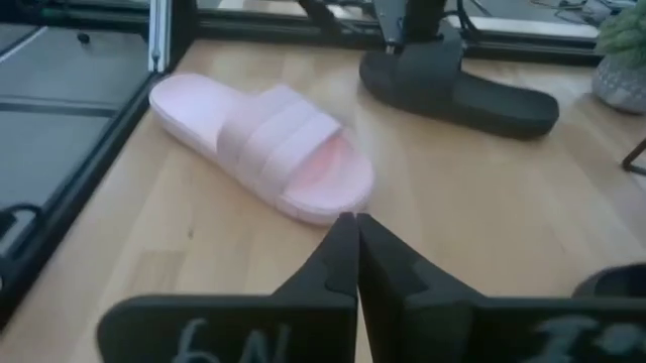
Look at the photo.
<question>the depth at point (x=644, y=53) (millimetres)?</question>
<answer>About 384 mm</answer>
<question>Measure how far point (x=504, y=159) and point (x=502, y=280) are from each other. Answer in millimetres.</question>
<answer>About 154 mm</answer>
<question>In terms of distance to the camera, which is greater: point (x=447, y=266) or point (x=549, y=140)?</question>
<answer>Point (x=549, y=140)</answer>
